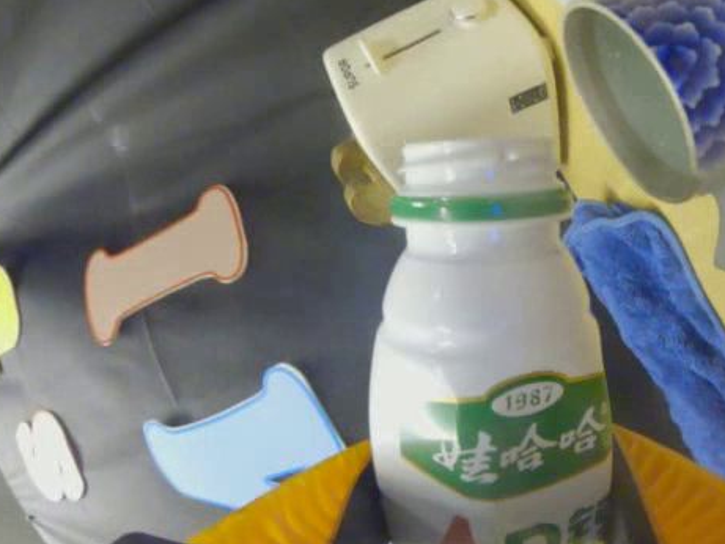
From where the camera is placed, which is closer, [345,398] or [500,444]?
[500,444]

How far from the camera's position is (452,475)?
94mm

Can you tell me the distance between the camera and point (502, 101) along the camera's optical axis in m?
0.318

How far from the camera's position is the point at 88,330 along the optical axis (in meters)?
0.729

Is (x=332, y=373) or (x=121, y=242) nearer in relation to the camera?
(x=332, y=373)

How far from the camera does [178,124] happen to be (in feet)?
2.241

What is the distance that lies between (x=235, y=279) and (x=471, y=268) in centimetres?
56.9

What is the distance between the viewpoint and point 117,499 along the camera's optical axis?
27.09 inches

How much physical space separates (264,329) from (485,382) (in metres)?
0.540

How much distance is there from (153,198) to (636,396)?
0.695 meters

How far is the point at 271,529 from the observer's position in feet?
0.315

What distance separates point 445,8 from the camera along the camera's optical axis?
1.105ft

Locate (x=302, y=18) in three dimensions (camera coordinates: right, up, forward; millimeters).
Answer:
(-99, 376, 592)

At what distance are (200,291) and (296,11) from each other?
436 mm

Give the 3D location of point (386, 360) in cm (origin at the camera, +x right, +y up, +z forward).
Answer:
(0.4, -2.1, 10.3)

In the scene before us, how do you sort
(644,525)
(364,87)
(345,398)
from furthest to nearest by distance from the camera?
(345,398), (364,87), (644,525)

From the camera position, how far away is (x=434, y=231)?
0.306 feet
